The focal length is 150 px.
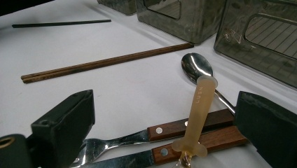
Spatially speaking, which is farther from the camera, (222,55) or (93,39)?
(93,39)

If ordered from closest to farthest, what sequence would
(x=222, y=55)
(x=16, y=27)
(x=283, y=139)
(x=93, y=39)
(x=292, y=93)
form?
1. (x=283, y=139)
2. (x=292, y=93)
3. (x=222, y=55)
4. (x=93, y=39)
5. (x=16, y=27)

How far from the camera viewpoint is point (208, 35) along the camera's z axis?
22.8 centimetres

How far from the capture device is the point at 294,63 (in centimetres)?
14.6

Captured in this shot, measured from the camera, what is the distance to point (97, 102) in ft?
0.569

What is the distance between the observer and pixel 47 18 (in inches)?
14.83

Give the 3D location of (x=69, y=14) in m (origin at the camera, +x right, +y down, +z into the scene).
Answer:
(-0.194, -0.174, 0.373)

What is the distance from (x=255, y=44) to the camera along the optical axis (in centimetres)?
16.4

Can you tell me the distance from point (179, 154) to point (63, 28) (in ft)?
1.091

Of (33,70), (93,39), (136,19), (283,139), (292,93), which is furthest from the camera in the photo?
(136,19)

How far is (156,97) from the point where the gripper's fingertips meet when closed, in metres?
0.056

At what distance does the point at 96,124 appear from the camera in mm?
154

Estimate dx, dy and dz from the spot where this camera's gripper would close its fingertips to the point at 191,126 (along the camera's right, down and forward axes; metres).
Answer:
(0.026, 0.026, 0.011)

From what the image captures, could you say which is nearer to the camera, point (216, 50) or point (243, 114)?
point (243, 114)

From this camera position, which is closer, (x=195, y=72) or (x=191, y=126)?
(x=191, y=126)

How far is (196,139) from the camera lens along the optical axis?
0.116m

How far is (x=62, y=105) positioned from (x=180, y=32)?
20.1 centimetres

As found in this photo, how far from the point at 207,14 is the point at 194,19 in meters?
0.016

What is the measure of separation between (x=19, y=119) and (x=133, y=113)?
0.131 metres

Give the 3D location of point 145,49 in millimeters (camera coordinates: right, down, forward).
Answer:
(-3, -52, 230)

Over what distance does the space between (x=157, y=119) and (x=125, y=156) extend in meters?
0.045

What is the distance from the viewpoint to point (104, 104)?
0.170 m

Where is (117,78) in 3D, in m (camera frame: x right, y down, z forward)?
(-0.039, -0.008, 0.196)

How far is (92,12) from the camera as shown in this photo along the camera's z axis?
0.365 meters

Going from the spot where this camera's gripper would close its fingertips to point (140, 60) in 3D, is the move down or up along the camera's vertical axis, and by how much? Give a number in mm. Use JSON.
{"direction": "up", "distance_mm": 42}

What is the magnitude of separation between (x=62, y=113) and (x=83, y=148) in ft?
0.267

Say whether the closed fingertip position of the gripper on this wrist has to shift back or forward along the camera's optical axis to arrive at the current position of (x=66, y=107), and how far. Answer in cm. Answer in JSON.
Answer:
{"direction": "back", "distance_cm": 4.2}
